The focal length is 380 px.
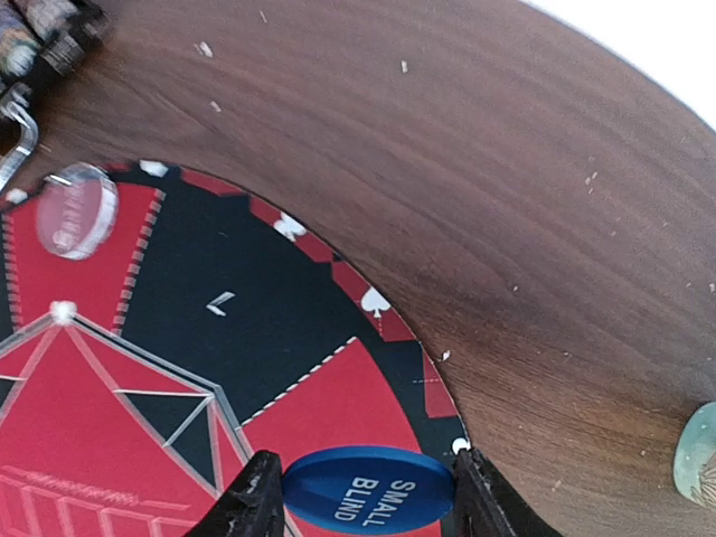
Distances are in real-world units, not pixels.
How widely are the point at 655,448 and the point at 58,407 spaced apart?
0.382 m

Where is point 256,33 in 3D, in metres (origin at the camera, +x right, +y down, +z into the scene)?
(-0.074, -0.163, 0.226)

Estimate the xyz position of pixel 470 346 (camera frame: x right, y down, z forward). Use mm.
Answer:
(56, 42, 191)

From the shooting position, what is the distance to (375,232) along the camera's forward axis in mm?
200

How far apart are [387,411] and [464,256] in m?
0.090

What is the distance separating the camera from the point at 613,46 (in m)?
0.240

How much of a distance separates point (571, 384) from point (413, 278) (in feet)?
0.366

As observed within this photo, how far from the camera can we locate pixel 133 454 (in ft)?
0.552

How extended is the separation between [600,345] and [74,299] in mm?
316

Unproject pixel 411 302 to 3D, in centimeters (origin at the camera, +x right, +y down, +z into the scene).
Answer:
(2.5, 1.9, 19.4)

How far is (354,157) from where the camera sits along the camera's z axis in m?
0.209

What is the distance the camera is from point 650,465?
0.585ft

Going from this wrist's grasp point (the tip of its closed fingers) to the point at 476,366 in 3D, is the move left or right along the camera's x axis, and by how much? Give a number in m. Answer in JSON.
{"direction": "right", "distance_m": 0.058}

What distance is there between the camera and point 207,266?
0.191m

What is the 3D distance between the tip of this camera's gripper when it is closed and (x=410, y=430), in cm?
9.4

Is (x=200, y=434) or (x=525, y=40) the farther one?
(x=525, y=40)

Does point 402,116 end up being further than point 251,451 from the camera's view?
Yes

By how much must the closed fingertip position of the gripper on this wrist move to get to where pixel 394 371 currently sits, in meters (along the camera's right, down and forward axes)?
(0.014, -0.002, 0.092)

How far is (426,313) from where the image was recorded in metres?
0.193

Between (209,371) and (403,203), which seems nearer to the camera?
(209,371)

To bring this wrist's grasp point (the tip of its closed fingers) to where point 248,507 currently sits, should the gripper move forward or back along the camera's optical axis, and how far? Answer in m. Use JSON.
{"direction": "back", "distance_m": 0.028}

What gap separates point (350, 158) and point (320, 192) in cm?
2.7

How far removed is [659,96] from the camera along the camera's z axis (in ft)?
0.773

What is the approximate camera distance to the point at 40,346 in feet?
0.578

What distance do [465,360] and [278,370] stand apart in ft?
0.316
